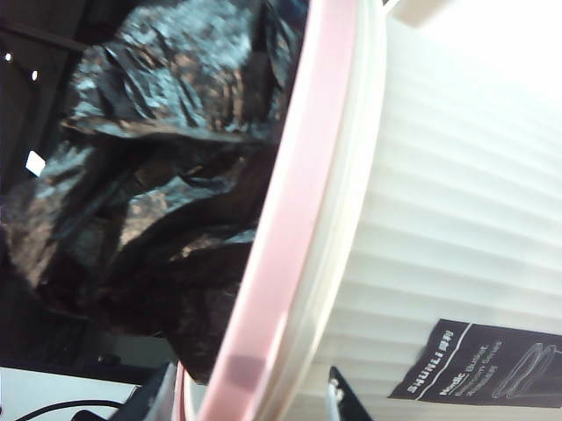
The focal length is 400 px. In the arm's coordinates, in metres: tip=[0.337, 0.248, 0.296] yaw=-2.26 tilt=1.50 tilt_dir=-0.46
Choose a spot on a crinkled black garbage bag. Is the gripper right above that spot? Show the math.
Crinkled black garbage bag: pixel (148, 149)
Going straight down, the gripper lands at: (300, 373)
Gap right in the picture ≈ 0.001 m
Gap up in the picture ≈ 0.065 m
Picture right, in the arm's axes = (cos(yaw), sin(yaw)) = (cos(-2.26), sin(-2.26)) = (-0.636, -0.772)
Picture up, in the arm's axes = (-sin(yaw), cos(yaw)) = (0.772, -0.636)
Move = gap right × picture right + gap up × picture up = 0.001 × (-0.636, -0.772) + 0.065 × (0.772, -0.636) = (0.050, -0.042) m
Target = tip + move = (0.337, 0.248) + (0.050, -0.042) = (0.387, 0.206) m
Length of the move = √(0.050² + (-0.042)²) = 0.065 m
Lined up (within 0.02 m)? 0.065 ≥ 0.02, so no
